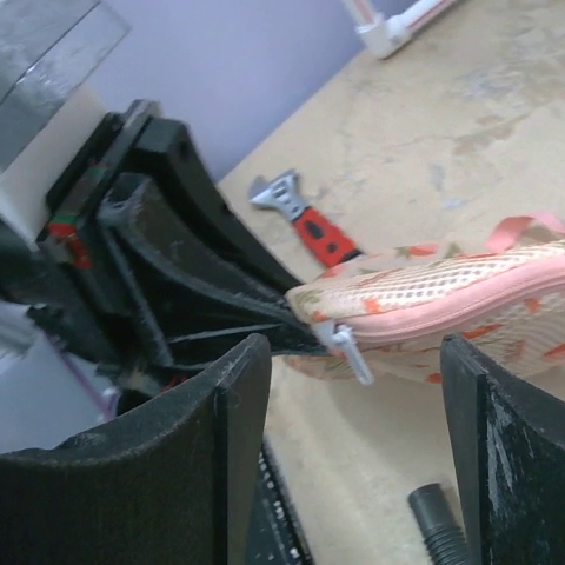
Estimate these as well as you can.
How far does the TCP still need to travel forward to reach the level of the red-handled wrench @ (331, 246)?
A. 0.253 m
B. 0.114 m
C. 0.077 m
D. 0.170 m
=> A. 0.253 m
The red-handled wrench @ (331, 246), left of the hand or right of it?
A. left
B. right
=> A. left
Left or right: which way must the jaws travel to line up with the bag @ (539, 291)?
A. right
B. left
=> A. right
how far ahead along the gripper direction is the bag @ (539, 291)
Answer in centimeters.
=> 1.5 cm.
